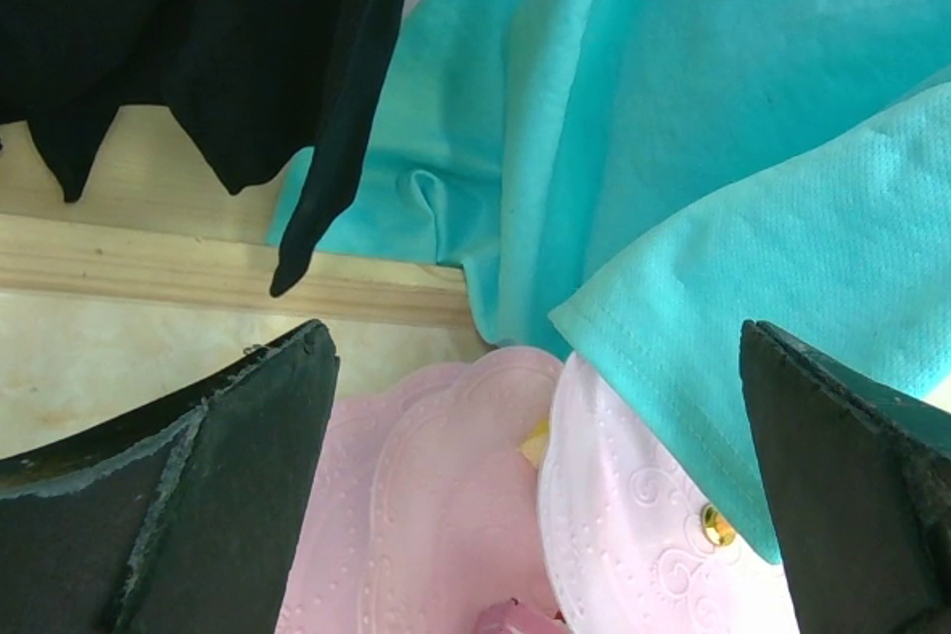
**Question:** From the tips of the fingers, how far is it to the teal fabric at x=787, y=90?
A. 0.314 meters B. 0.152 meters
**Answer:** B. 0.152 meters

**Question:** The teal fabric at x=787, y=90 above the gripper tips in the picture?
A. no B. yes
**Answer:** B. yes

